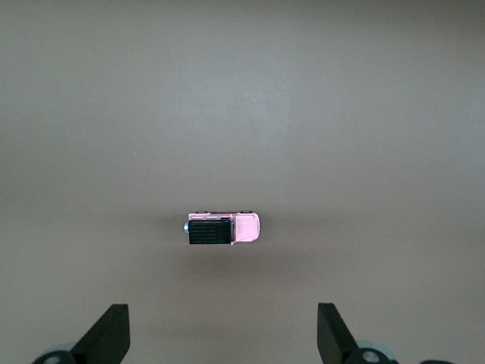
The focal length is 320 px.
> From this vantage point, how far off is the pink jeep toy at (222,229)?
About 0.540 meters
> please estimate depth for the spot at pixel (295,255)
About 0.601 meters
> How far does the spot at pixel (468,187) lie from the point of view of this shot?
About 0.590 meters
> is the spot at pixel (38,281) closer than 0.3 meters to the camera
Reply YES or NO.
NO
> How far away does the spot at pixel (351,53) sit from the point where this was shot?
About 0.568 meters
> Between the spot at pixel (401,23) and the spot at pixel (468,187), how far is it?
About 0.323 meters
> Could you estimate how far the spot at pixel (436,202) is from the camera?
About 0.592 meters
